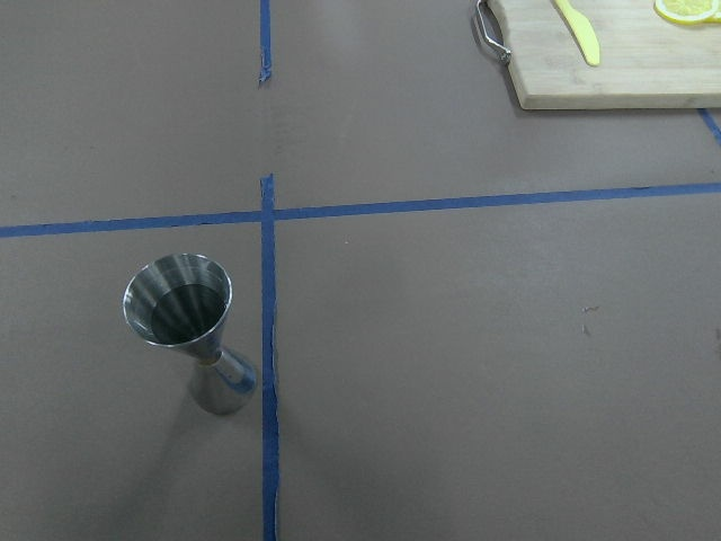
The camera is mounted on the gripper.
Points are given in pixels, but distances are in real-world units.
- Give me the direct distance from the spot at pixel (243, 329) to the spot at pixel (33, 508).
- 15.7 centimetres.
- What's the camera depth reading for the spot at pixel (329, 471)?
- 31.3 centimetres.
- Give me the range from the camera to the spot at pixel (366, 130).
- 45.8 centimetres.
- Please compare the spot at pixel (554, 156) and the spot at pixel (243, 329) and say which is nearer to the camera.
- The spot at pixel (243, 329).
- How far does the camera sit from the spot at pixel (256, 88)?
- 48.1 centimetres.
